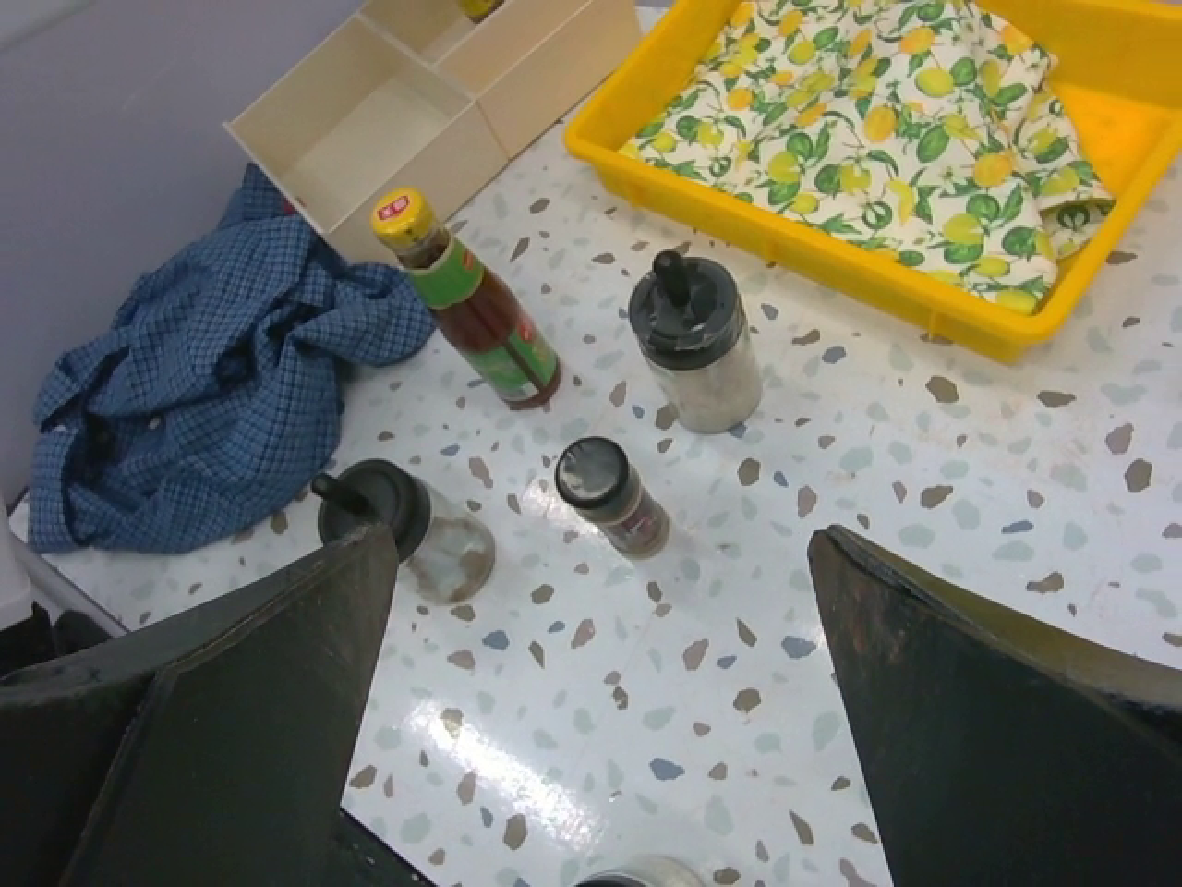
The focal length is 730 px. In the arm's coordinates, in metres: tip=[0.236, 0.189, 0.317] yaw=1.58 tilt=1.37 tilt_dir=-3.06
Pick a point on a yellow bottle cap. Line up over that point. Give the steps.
Yellow bottle cap: at (403, 217)
Where the gripper would land: (771, 724)
Offset right in the image ~ -0.143 m
Offset up in the image ~ 0.230 m
Image right, in the arm's axes = (cos(yaw), sin(yaw)) = (cos(1.58), sin(1.58)) = (-0.009, 1.000)
Image up, in the arm's axes = (-sin(yaw), cos(yaw)) = (-1.000, -0.009)
Move = offset right * image right + offset up * image up = -0.143 * (-0.009, 1.000) + 0.230 * (-1.000, -0.009) = (-0.229, -0.145) m
New position = tip + move = (0.236, 0.189) + (-0.229, -0.145) = (0.007, 0.044) m
Length of the move = sqrt((-0.229)**2 + (-0.145)**2) = 0.271 m
Lined up already (within 0.02 m)? 0.271 >= 0.02, so no
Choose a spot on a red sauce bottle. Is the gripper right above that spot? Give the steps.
Red sauce bottle: at (477, 313)
Where the gripper would land: (771, 724)
Offset right in the image ~ -0.139 m
Offset up in the image ~ 0.225 m
Image right, in the arm's axes = (cos(yaw), sin(yaw)) = (cos(1.58), sin(1.58)) = (-0.009, 1.000)
Image up, in the arm's axes = (-sin(yaw), cos(yaw)) = (-1.000, -0.009)
Move = offset right * image right + offset up * image up = -0.139 * (-0.009, 1.000) + 0.225 * (-1.000, -0.009) = (-0.224, -0.141) m
New position = tip + move = (0.236, 0.189) + (-0.224, -0.141) = (0.012, 0.048) m
Length of the move = sqrt((-0.224)**2 + (-0.141)**2) = 0.265 m
Lined up (within 0.02 m)? 0.265 >= 0.02, so no
